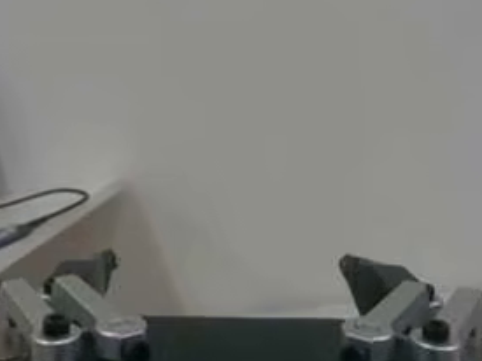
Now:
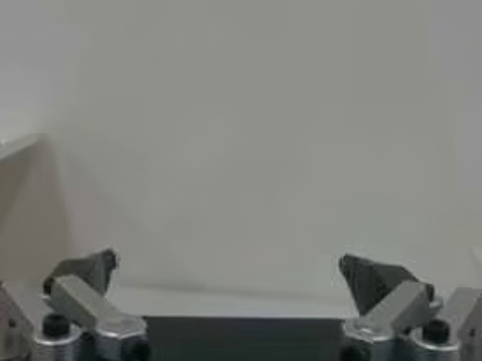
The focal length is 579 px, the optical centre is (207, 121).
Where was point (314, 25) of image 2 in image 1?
[362, 23]
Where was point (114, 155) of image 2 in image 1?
[196, 188]
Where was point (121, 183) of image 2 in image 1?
[208, 214]
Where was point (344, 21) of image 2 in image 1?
[391, 13]
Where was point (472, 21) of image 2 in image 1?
out of view
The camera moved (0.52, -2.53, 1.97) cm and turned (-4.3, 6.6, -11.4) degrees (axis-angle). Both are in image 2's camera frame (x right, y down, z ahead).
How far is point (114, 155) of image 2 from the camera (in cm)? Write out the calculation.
Same point in image 1: (196, 188)
Lens distortion: small
With the camera's turn undone = (196, 188) rotated by (4.3, -6.6, 11.4) degrees = (121, 135)
Disparity in y = 135 - 155 = -20 px
Pixels from centre = 135 - 121 = 14 px
Depth = (focal length × move down - pixels from centre × move ahead) / disparity = (579 × (-2.53) - 14 × 1.97) / (-20) = (-1464.87 - 27.58) / (-20) = -1492.45 / (-20) = 74.6 cm
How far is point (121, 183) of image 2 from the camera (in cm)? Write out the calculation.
Same point in image 1: (208, 214)
Lens distortion: small
With the camera's turn undone = (208, 214) rotated by (4.3, -6.6, 11.4) degrees = (128, 162)
Disparity in y = 162 - 183 = -21 px
Pixels from centre = 162 - 121 = 41 px
Depth = (focal length × move down - pixels from centre × move ahead) / disparity = (579 × (-2.53) - 41 × 1.97) / (-21) = (-1464.87 - 80.77) / (-21) = -1545.64 / (-21) = 73.6 cm
